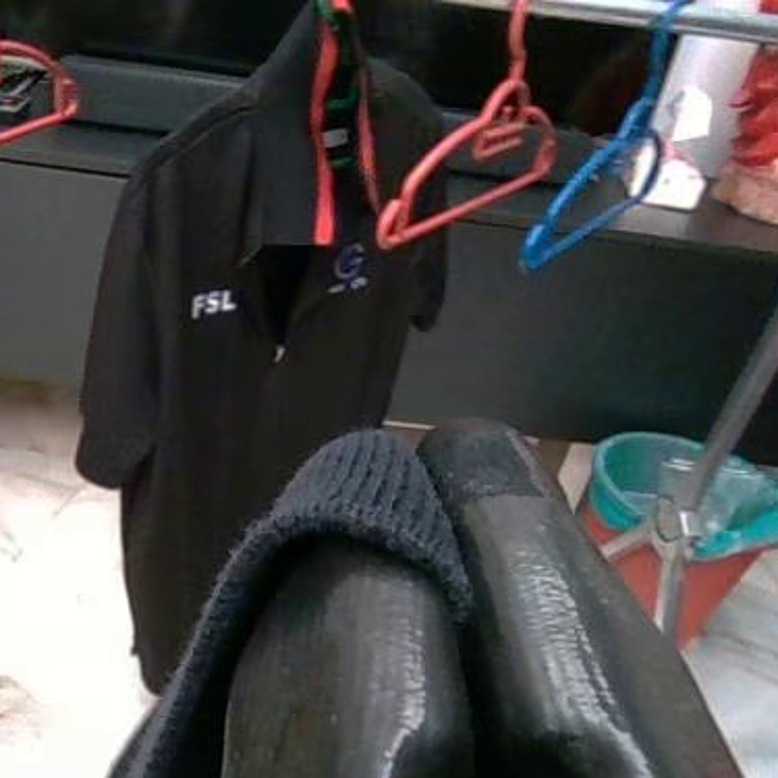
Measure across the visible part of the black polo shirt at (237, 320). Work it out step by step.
True size ≈ 43.4 cm
Endpoints: (102, 484), (424, 96)
Size in the image = √((424 − 102)² + (484 − 96)²) = 504 px
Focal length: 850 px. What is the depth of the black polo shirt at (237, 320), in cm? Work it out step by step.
Distance = focal length × true size / size in the image = 850 × 43.4 / 504 = 73.2 cm
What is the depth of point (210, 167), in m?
0.63
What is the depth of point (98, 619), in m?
1.17
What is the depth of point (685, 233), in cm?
114.3
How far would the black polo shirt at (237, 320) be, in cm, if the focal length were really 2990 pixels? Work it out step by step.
Distance = focal length × true size / size in the image = 2990 × 43.4 / 504 = 257.5 cm
